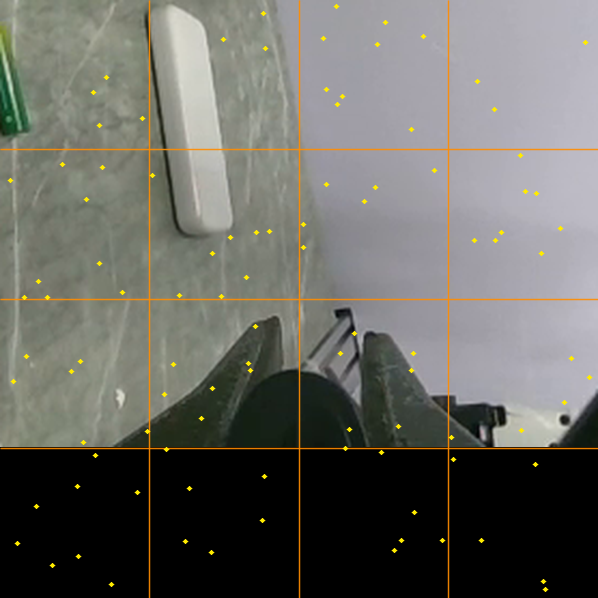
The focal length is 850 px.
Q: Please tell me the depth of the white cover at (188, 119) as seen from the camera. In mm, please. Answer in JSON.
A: {"estimate_mm": 492}
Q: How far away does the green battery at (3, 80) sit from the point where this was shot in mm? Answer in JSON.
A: {"estimate_mm": 342}
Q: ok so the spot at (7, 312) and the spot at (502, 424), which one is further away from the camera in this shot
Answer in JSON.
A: {"estimate": "spot at (502, 424)"}
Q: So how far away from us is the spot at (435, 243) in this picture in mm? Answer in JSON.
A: {"estimate_mm": 820}
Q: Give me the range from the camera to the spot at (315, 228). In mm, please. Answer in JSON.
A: {"estimate_mm": 790}
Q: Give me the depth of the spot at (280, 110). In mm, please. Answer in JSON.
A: {"estimate_mm": 747}
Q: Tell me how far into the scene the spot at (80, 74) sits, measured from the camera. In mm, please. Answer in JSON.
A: {"estimate_mm": 414}
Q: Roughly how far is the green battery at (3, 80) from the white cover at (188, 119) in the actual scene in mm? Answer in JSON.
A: {"estimate_mm": 159}
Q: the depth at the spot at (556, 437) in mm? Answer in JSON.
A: {"estimate_mm": 506}
